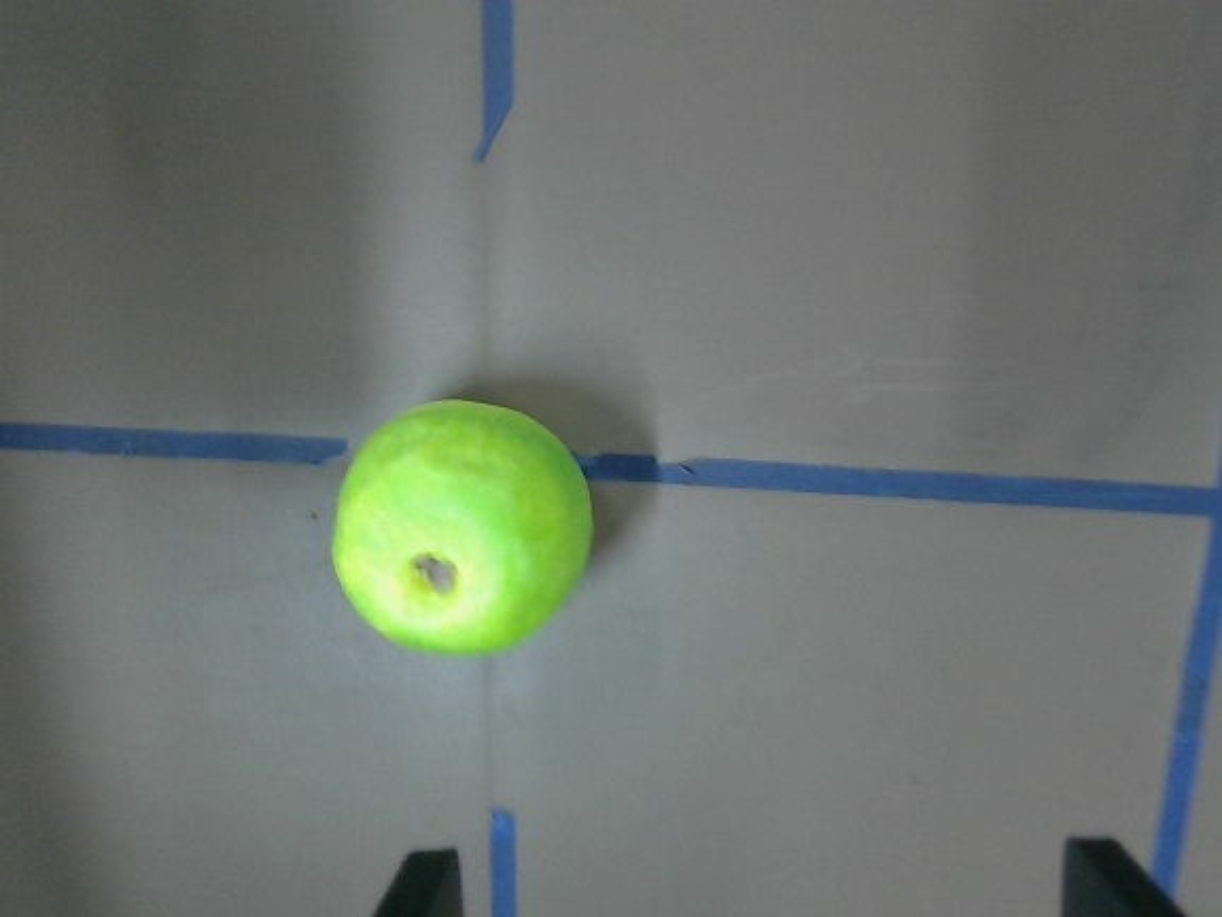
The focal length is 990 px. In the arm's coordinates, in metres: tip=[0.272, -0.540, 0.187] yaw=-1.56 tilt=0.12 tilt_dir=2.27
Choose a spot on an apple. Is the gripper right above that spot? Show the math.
Apple: at (463, 521)
Where the gripper would land: (769, 573)
Error right in the picture ~ -0.088 m
Error up in the picture ~ 0.032 m
Picture right, in the arm's axes = (cos(yaw), sin(yaw)) = (cos(-1.56), sin(-1.56)) = (0.011, -1.000)
Picture up, in the arm's axes = (-sin(yaw), cos(yaw)) = (1.000, 0.011)
Move = error right * picture right + error up * picture up = -0.088 * (0.011, -1.000) + 0.032 * (1.000, 0.011) = (0.031, 0.088) m
Target = tip + move = (0.272, -0.540) + (0.031, 0.088) = (0.303, -0.452) m
Length of the move = sqrt(0.031**2 + 0.088**2) = 0.093 m
Lined up (within 0.02 m)? 0.093 >= 0.02, so no
